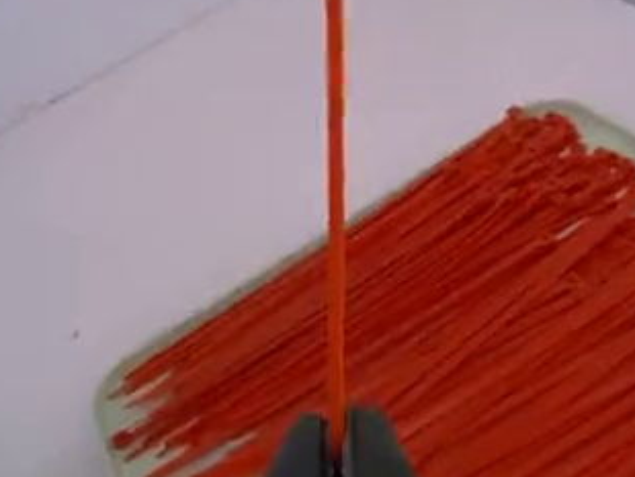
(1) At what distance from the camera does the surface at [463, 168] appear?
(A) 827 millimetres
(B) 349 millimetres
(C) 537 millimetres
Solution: C
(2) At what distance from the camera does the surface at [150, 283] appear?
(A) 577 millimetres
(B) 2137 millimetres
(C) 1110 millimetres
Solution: A
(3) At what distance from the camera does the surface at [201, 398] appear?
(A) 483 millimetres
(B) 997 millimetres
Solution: A
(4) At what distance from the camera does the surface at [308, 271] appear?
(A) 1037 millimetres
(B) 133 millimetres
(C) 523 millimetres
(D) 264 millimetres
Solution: C
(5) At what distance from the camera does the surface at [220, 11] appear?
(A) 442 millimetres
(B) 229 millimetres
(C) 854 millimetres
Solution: C
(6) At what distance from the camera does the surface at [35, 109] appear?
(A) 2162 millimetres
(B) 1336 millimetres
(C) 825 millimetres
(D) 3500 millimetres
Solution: C
